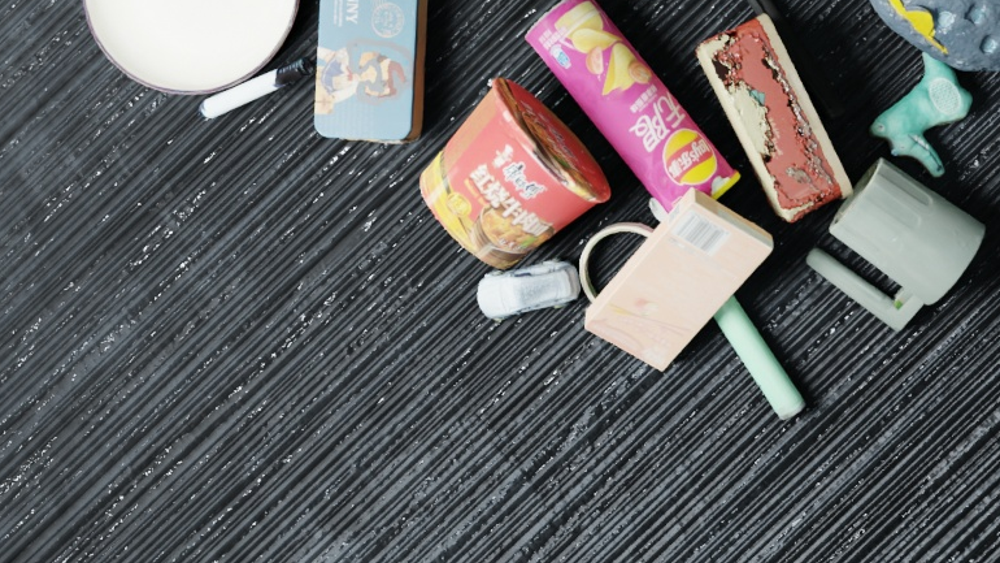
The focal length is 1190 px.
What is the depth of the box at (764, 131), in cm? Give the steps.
Opposite edges: (728, 29), (818, 208)
Physical size: about 16.9 cm
Size in pixels = sqrt((818 - 728)^2 + (208 - 29)^2) = 200 px
Depth = focal length * physical size / size in pixels = 1190 * 16.9 / 200 = 100.6 cm
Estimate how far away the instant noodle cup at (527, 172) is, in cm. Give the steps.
Opposite edges: (491, 81), (608, 199)
Physical size: about 14.0 cm
Size in pixels = sqrt((608 - 491)^2 + (199 - 81)^2) = 166 px
Depth = focal length * physical size / size in pixels = 1190 * 14.0 / 166 = 100.4 cm
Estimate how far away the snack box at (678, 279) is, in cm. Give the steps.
Opposite edges: (731, 209), (610, 343)
Physical size: about 15.1 cm
Size in pixels = sqrt((731 - 610)^2 + (343 - 209)^2) = 181 px
Depth = focal length * physical size / size in pixels = 1190 * 15.1 / 181 = 99.3 cm
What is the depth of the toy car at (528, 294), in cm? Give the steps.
Opposite edges: (476, 300), (579, 277)
Physical size: about 9.2 cm
Size in pixels = sqrt((579 - 476)^2 + (300 - 277)^2) = 106 px
Depth = focal length * physical size / size in pixels = 1190 * 9.2 / 106 = 103.3 cm
